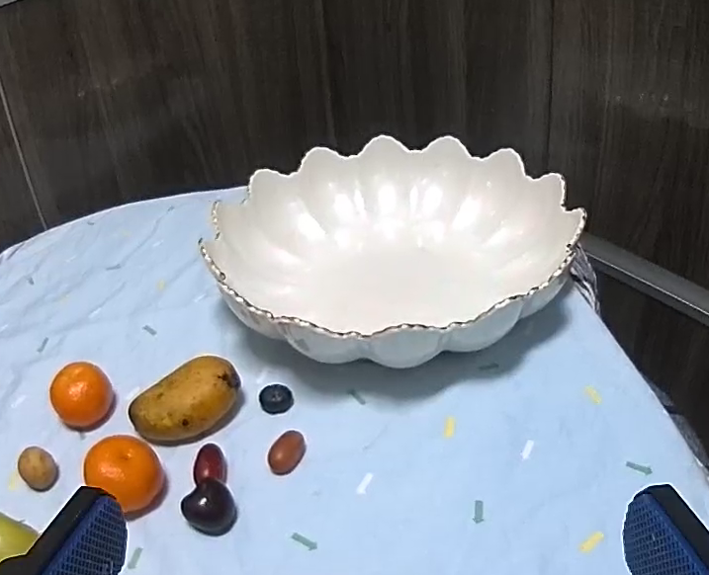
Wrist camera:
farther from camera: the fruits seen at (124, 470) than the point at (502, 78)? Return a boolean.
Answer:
false
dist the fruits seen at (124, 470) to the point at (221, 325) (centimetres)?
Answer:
17.1 centimetres
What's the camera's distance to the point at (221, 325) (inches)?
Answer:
18.3 inches
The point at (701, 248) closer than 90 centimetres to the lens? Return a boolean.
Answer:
true
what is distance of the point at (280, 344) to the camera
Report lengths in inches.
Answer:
17.4 inches
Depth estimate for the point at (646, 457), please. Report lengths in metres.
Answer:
0.314 metres
